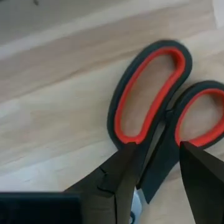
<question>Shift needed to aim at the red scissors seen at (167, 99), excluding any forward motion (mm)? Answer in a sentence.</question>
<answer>Depth aside, aligning with the red scissors seen at (167, 99) needs a move of 6 mm to the right and 21 mm up.</answer>
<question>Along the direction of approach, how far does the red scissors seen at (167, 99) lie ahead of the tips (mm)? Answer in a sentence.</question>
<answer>Ignoring sideways offset, the red scissors seen at (167, 99) are ahead of the fingertips along the gripper's pointing direction by 25 mm.</answer>
